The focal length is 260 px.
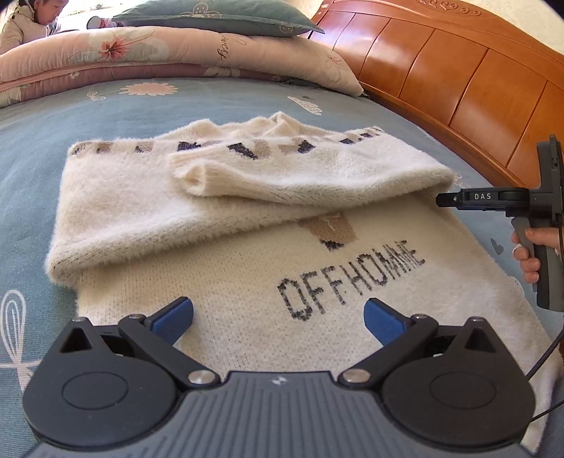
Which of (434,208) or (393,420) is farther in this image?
(434,208)

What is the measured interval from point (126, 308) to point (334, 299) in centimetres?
13.8

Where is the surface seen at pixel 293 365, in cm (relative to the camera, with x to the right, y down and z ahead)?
(0.8, 7.3, 13.9)

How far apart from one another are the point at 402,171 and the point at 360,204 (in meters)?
0.074

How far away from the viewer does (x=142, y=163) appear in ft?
0.749

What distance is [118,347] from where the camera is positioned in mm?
78

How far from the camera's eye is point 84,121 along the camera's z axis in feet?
1.048

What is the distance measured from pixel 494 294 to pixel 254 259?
271 mm

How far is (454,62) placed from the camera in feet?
2.073

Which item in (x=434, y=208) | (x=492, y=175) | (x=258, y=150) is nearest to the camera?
(x=258, y=150)

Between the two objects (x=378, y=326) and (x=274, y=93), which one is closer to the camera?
(x=378, y=326)

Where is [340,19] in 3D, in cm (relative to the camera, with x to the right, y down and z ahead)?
(33.7, -120.8, 104.8)

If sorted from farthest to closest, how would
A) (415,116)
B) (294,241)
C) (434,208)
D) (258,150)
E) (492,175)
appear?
(415,116)
(492,175)
(434,208)
(258,150)
(294,241)

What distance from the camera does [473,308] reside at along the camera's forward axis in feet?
0.657

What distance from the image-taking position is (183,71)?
63.6 cm

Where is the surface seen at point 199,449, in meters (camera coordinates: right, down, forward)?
(-0.015, 0.040, 0.036)

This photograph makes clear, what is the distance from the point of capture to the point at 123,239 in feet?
0.495

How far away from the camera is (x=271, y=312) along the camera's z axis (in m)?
0.161

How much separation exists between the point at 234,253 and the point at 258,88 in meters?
0.628

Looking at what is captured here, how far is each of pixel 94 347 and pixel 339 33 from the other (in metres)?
1.546

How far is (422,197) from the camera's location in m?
0.318

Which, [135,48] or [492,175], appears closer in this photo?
[135,48]

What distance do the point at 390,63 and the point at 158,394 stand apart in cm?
123.2
